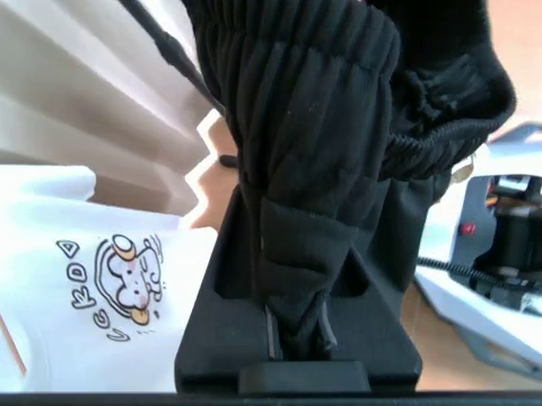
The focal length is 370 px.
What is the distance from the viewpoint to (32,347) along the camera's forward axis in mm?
372

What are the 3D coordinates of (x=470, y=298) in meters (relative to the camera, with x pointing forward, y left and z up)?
(0.862, -0.452, -0.217)

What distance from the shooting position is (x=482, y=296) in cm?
86.3

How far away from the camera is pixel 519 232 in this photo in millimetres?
943

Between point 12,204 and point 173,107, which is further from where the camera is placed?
point 173,107

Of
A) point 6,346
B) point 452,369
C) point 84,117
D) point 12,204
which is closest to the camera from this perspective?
point 6,346

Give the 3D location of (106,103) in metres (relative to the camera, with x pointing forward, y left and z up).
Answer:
(0.820, 0.375, 0.229)

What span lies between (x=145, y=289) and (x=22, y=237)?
0.218 meters

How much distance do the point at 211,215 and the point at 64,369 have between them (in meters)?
1.006

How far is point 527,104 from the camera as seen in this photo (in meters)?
1.207

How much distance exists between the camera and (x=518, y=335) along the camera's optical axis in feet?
2.633

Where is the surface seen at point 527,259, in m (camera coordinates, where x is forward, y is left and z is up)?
(0.907, -0.609, -0.136)

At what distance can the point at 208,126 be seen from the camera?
4.613ft

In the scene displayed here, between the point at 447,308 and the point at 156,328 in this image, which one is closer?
the point at 156,328

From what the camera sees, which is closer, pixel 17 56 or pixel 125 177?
pixel 17 56

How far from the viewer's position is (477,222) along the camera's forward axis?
0.943 m

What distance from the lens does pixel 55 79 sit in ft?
2.224

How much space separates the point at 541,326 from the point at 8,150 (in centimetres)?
108.0

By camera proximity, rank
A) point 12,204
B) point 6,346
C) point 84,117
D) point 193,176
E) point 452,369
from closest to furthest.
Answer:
point 6,346
point 12,204
point 84,117
point 452,369
point 193,176

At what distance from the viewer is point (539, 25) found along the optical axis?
4.090ft

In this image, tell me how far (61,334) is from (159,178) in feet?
2.566

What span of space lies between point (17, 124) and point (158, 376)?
19.76 inches

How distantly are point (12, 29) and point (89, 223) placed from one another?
337mm
